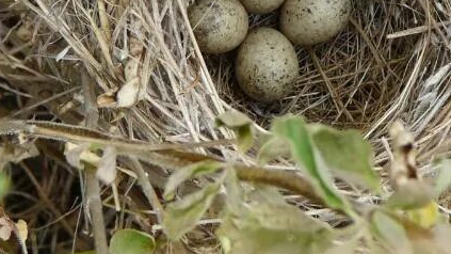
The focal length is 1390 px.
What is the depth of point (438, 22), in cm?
37.5
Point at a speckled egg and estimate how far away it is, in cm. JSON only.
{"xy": [266, 65], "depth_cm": 39.5}
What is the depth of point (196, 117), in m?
0.337
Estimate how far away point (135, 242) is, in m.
0.301
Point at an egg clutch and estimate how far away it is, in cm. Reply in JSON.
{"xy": [267, 43], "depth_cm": 39.9}
